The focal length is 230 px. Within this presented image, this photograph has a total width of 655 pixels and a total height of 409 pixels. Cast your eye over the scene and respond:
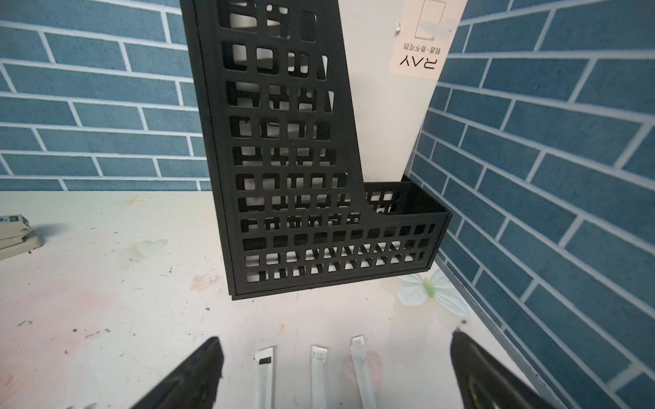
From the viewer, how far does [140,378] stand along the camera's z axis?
0.187 metres

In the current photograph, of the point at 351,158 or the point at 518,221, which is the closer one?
the point at 351,158

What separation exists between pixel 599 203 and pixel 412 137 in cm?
19.7

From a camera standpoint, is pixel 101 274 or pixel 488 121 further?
pixel 488 121

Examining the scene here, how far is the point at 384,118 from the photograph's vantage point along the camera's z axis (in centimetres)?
28.9

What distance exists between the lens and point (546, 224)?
0.912ft

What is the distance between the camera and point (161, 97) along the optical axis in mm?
386

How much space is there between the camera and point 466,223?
1.277ft

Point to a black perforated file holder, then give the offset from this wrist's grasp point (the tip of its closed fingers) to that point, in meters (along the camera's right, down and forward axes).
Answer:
[301,178], offset (-0.029, -0.081, 0.124)

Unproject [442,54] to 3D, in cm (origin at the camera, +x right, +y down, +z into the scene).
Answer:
(12.2, -16.0, 25.0)

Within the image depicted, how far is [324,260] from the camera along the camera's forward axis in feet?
0.866

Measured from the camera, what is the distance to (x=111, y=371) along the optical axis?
0.189 m

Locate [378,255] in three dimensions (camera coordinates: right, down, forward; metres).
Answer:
(0.059, 0.050, 0.287)

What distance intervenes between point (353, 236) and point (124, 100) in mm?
433

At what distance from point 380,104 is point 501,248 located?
25.9cm

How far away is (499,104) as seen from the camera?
0.322 m

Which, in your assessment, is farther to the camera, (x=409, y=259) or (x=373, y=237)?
(x=409, y=259)

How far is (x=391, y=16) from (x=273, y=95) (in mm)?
140
